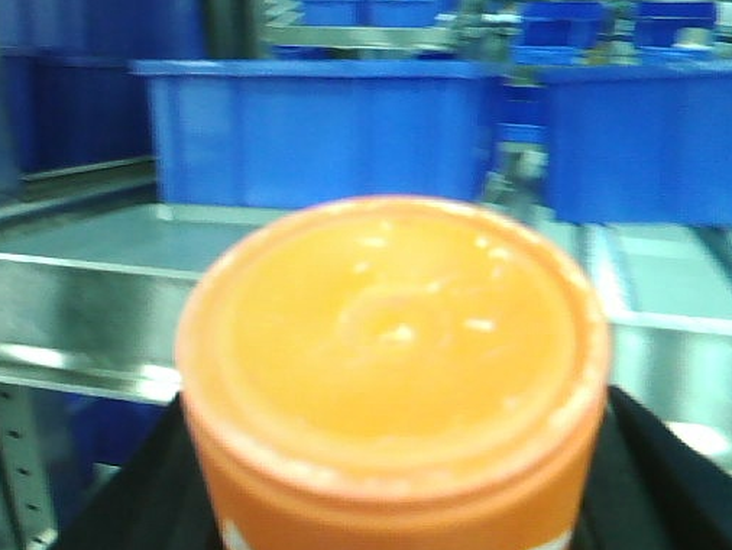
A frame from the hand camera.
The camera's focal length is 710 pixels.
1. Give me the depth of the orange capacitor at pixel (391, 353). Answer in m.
0.079 m
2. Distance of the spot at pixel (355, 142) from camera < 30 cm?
No
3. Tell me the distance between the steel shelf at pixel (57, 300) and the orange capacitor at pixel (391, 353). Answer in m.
0.493 m
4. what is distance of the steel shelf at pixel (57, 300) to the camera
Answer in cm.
51.9 cm
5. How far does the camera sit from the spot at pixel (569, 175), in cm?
77.9 cm
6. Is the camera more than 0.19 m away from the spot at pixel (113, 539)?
No
